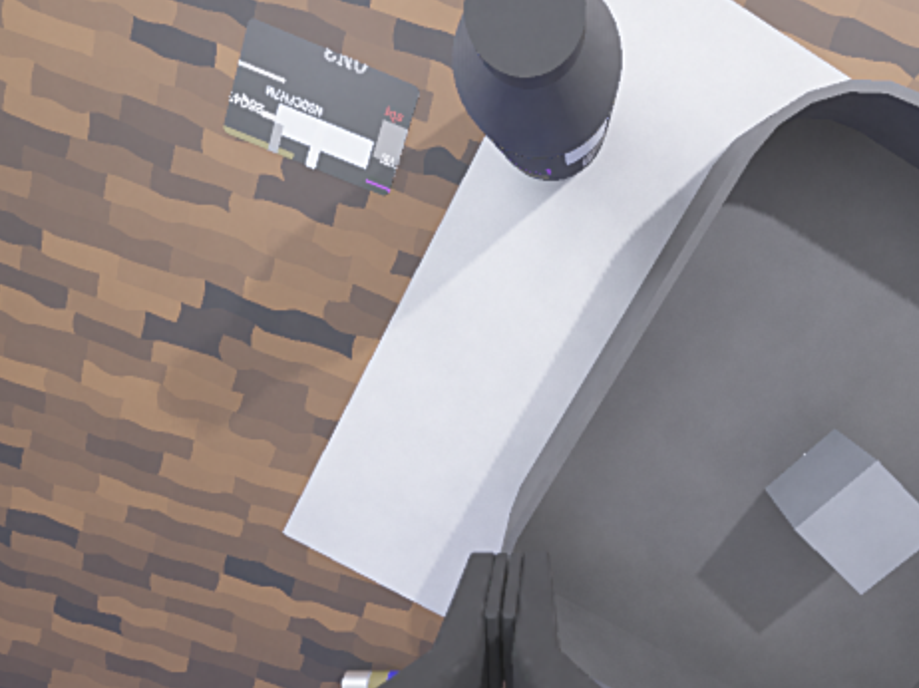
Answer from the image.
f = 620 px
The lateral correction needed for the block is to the right.
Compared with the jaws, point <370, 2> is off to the left.
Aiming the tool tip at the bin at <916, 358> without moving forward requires 8 inches to the right and 0 inches up.
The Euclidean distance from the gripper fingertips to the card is 11 inches.
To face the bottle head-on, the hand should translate 0 inches to the right and 4 inches up.
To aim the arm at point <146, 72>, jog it 7 inches to the left and 6 inches up.
